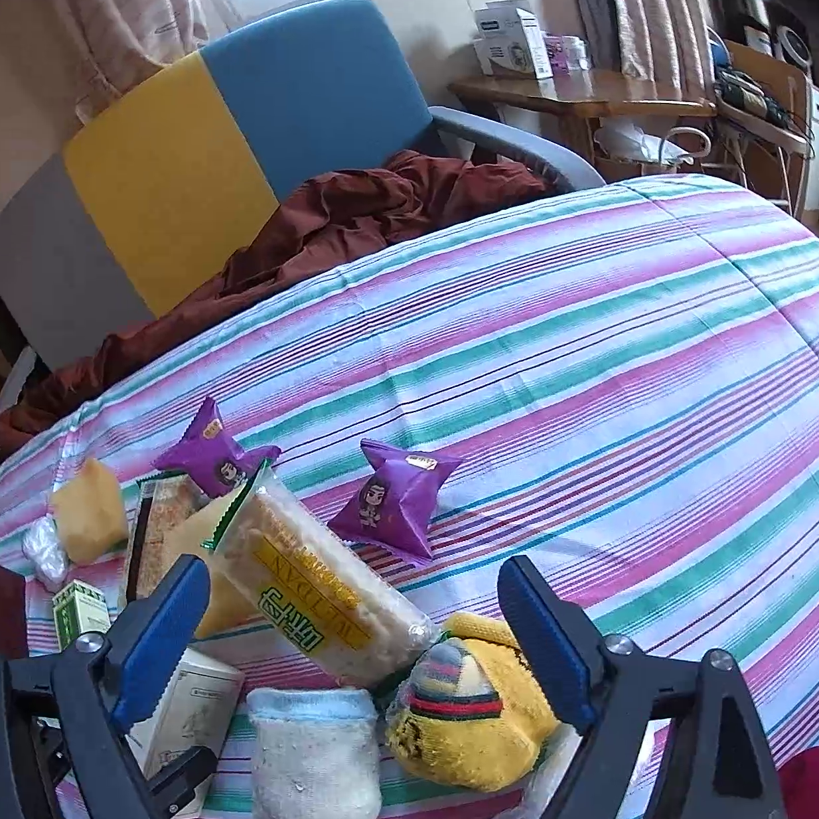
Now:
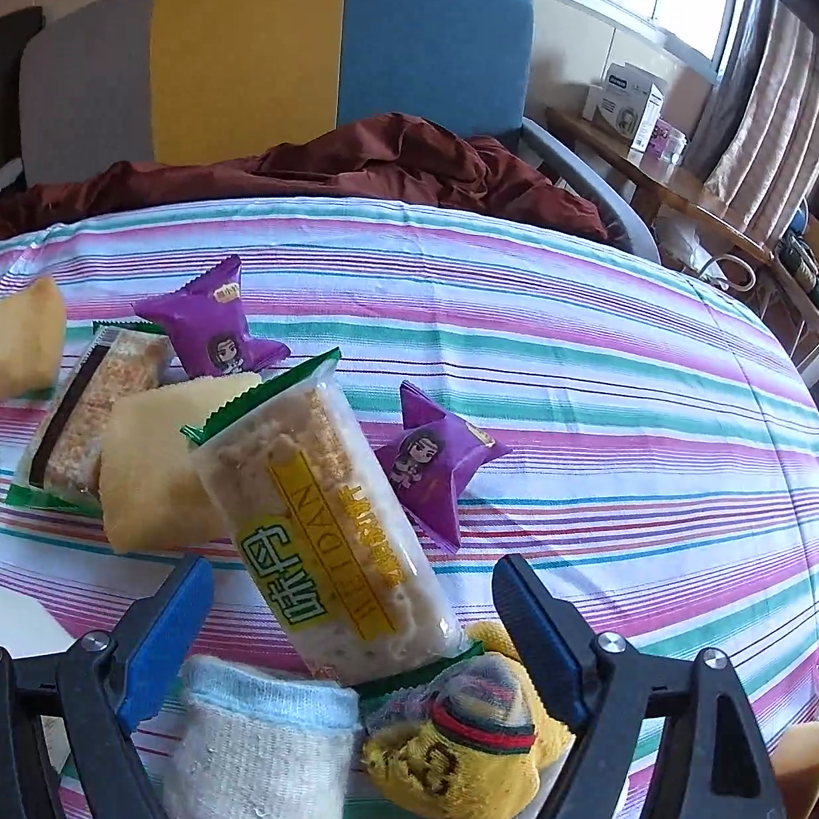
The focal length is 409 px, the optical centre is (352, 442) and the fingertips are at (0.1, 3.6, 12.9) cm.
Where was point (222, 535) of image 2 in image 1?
[252, 607]
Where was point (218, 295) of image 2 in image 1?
[206, 434]
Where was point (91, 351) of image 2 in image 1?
[141, 504]
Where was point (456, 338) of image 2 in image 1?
[408, 376]
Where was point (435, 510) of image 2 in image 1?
[402, 537]
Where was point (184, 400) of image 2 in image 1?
[203, 522]
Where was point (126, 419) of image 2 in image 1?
[172, 547]
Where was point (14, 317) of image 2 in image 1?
[78, 496]
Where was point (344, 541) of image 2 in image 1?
[311, 586]
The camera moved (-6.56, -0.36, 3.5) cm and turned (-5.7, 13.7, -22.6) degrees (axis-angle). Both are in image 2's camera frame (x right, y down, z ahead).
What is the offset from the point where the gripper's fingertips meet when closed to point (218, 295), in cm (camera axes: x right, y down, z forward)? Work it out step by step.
Same point in image 1: (206, 434)
Lens distortion: significant, but it mostly cancels in the depth
With the camera's turn undone = (206, 434) rotated by (5.7, -13.7, 22.6) degrees = (108, 306)
Parallax in x = 108 - 218 = -110 px
Pixels from centre = 108 - 352 = -244 px
Depth = (focal length * move right - pixels from centre * move ahead) / parallax = (409 * (-6.56) - (-244) * 3.5) / (-110) = (-2683.04 - (-854)) / (-110) = -1829.04 / (-110) = 16.6 cm
Right of the camera ≈ -6.0 cm
Down from the camera ≈ -6.6 cm
Offset = (right, down, depth) - fingertips = (-6.0, -6.6, 16.6) - (0.1, 3.6, 12.9) = (-6.1, -10.2, 3.7) cm
Between the fingers? no
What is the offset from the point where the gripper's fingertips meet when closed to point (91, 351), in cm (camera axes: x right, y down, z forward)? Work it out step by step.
Same point in image 1: (141, 504)
Lens distortion: too large to triangulate
Depth ≈ 17.3 cm
Right of the camera ≈ -13.2 cm
Down from the camera ≈ -4.6 cm
Offset = (right, down, depth) - fingertips = (-13.2, -4.6, 17.3) - (0.1, 3.6, 12.9) = (-13.3, -8.2, 4.4) cm
Between the fingers? no
